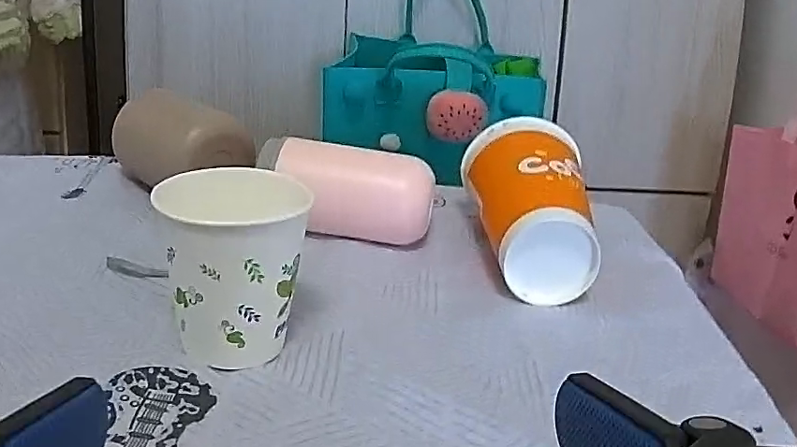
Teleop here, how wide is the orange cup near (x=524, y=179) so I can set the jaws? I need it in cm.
6.9 cm, roughly.
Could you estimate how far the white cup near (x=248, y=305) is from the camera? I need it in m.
That's 0.307 m.
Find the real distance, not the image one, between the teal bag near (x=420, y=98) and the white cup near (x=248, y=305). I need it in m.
Estimated: 0.631 m.
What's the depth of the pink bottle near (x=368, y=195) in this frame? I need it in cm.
Maybe 44.5 cm.
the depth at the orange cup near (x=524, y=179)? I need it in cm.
It's about 42.0 cm away.
